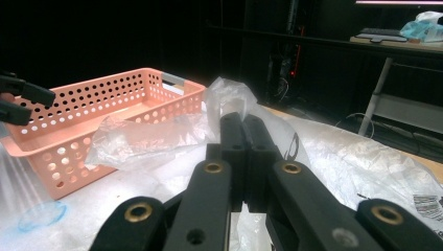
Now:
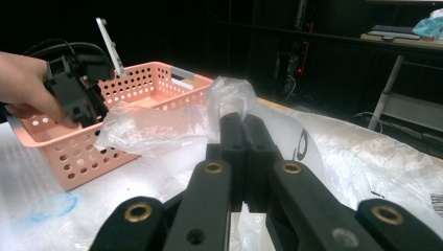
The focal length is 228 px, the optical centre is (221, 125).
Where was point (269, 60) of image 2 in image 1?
[261, 63]
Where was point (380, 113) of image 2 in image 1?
[372, 114]
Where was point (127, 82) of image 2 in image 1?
[118, 88]
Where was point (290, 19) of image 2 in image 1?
[282, 23]
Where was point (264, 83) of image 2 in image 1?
[258, 86]
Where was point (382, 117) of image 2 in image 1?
[374, 118]
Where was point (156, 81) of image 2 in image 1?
[147, 87]
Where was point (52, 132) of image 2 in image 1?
[41, 140]
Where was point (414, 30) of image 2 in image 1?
[401, 33]
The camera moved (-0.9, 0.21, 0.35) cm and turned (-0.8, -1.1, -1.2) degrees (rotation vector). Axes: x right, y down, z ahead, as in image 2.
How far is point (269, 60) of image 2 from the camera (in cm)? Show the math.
Same point in image 1: (261, 63)
Lens distortion: small
Corrected for the turn = (261, 63) rotated by (0.8, 1.1, 1.2) degrees = (267, 60)
Disparity in x = 267 − 269 = -2 px, too small to triangulate
Depth by eye ≈ 172.8 cm
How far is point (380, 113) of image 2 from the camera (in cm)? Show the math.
Same point in image 1: (372, 114)
Lens distortion: small
Corrected for the turn = (372, 114) rotated by (0.8, 1.1, 1.2) degrees = (379, 114)
Disparity in x = 379 − 380 = -1 px, too small to triangulate
Depth by eye ≈ 144.1 cm
